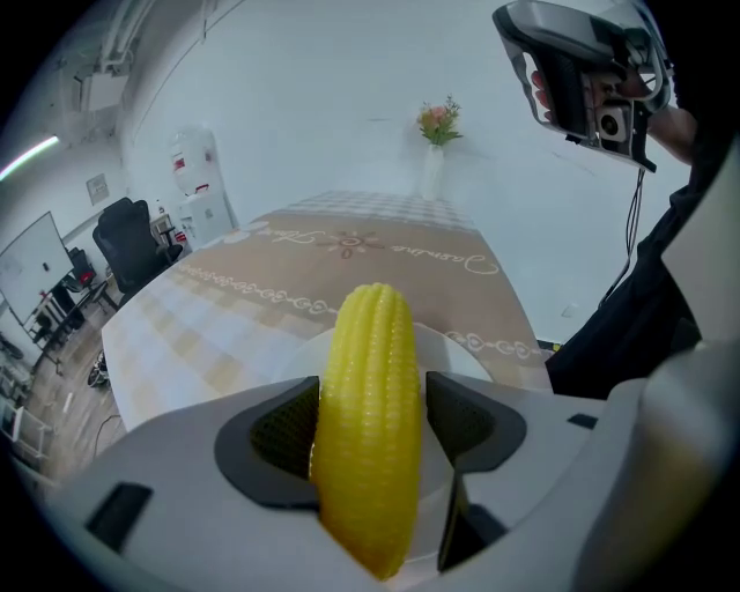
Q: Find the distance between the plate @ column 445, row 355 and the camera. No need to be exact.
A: 132 mm.
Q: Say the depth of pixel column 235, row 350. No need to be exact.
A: 135 mm.
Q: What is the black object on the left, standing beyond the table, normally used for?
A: It is an office chair, used for sitting on.
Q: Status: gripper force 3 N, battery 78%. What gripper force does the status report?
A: 3 N
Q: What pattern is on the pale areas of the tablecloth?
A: The pale areas have a checked pattern.
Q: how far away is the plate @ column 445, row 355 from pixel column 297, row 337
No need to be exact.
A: 131 mm.
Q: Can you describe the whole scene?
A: A gripper is holding a yellow ear of corn above a round white plate on a cloth-covered table. A vase of flowers stands at the far end of the table, and a person in dark clothes on the right holds another device. On the left are an office chair, a water dispenser and a whiteboard.
